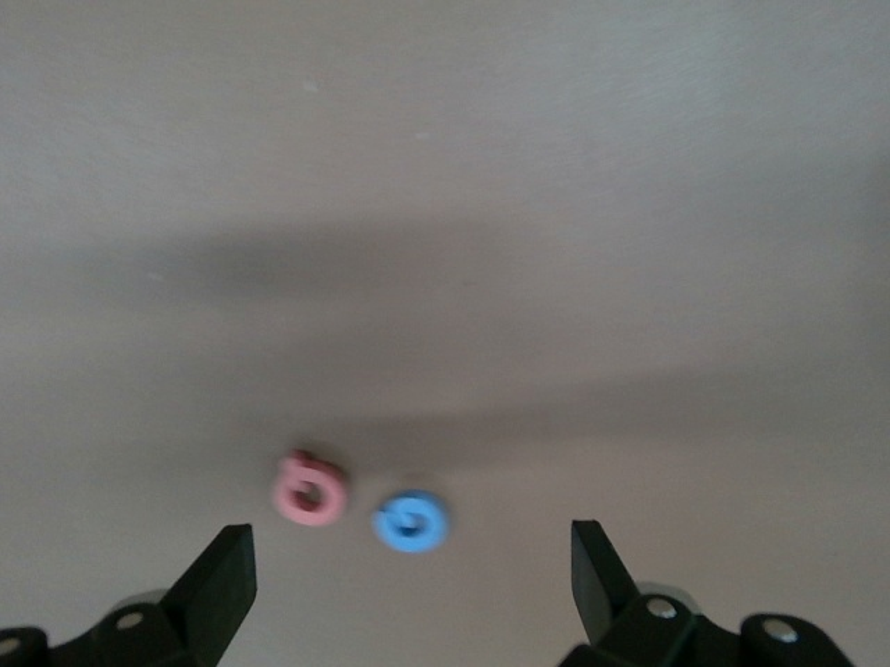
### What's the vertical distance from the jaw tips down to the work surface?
3.7in

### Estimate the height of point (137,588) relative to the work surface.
0.0in

